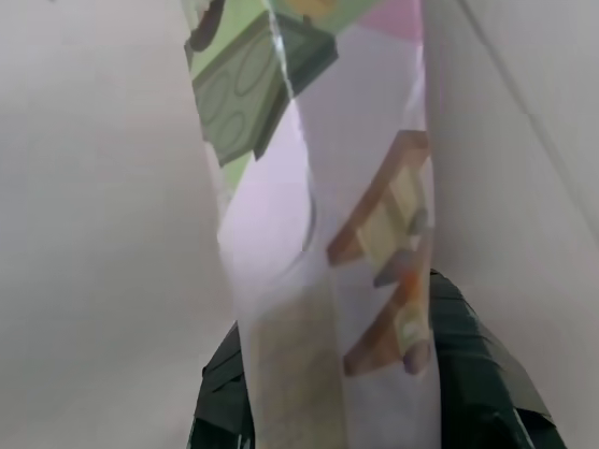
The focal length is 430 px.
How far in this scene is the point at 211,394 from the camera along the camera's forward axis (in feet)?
0.209

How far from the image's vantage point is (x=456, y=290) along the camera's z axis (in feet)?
0.248

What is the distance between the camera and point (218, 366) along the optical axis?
0.070 m

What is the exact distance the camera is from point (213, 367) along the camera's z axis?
0.229ft
